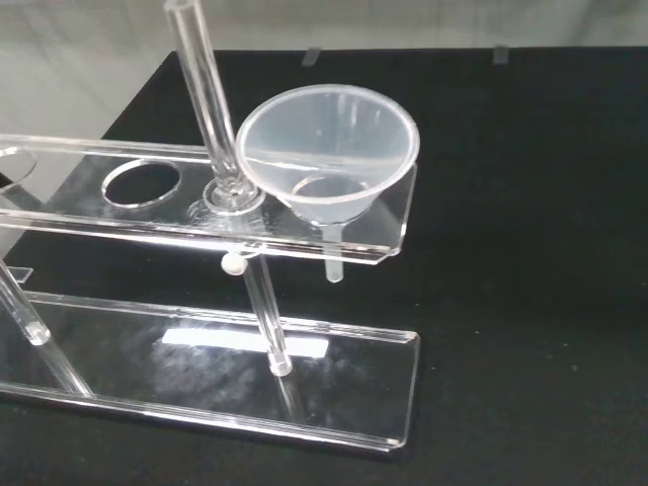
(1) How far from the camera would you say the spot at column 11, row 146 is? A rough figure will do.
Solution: The camera is 39 centimeters from the spot at column 11, row 146.
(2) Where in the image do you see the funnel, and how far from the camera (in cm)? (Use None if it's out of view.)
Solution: column 329, row 152, 34 centimeters
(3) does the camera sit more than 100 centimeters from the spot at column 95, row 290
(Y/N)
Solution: N
